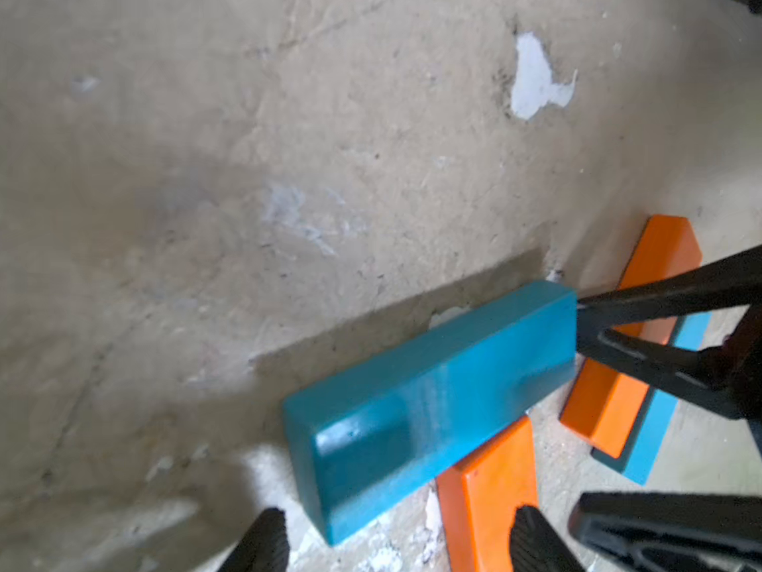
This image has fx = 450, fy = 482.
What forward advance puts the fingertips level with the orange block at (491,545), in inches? 0.9 in
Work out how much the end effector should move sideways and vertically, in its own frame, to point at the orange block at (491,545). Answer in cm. 2.6 cm to the right / 3.9 cm down
